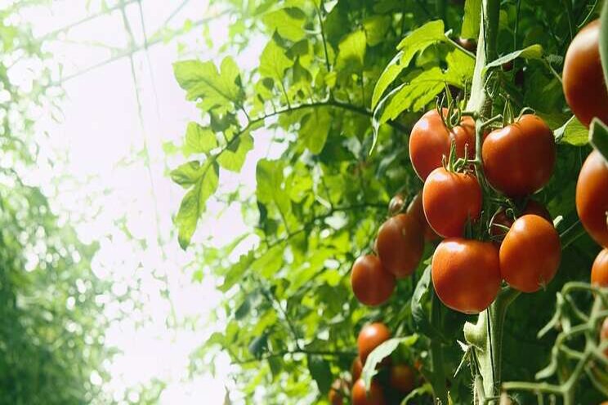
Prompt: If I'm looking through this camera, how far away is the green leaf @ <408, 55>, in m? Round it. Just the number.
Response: 1.10

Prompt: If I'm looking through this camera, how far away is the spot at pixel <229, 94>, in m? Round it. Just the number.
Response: 1.41

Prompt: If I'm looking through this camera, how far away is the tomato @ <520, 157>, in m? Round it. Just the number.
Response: 0.92

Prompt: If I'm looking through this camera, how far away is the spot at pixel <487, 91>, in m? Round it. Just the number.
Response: 1.01

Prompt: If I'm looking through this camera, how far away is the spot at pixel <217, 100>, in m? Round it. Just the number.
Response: 1.41

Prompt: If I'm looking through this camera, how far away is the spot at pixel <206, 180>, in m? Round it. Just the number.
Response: 1.37

